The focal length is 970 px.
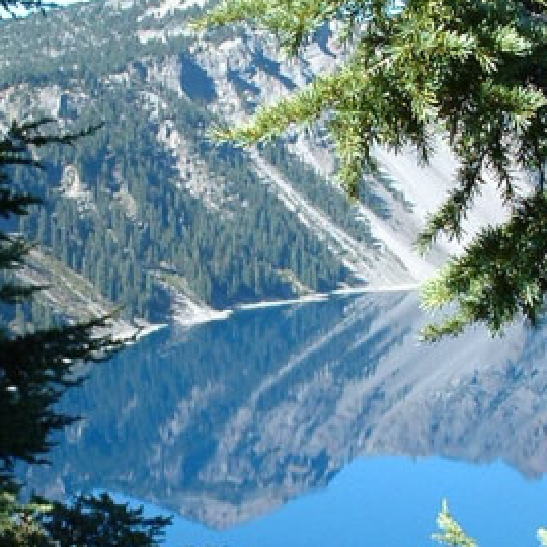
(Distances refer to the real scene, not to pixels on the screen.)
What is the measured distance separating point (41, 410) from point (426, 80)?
27.2 ft

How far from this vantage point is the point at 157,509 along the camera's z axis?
75.7 meters

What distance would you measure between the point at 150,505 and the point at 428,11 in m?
74.5

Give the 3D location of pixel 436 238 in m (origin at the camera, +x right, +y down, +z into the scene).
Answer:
(0.69, -0.14, 4.26)

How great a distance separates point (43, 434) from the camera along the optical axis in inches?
418

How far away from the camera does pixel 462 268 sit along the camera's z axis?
12.7 feet

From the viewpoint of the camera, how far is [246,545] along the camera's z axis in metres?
65.7

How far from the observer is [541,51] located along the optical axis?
3404 mm

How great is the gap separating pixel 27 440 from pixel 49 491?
225ft

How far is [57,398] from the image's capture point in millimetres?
11005

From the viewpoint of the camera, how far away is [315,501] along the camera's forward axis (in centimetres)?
7573

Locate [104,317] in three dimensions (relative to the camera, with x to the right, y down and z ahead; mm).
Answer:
(-2166, 561, 12275)

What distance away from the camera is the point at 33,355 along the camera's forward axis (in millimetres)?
11180

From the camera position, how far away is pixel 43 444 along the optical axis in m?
10.6

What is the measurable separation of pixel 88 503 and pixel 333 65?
8.67 meters

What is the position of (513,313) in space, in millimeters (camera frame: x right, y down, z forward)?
(958, 170, 4003)
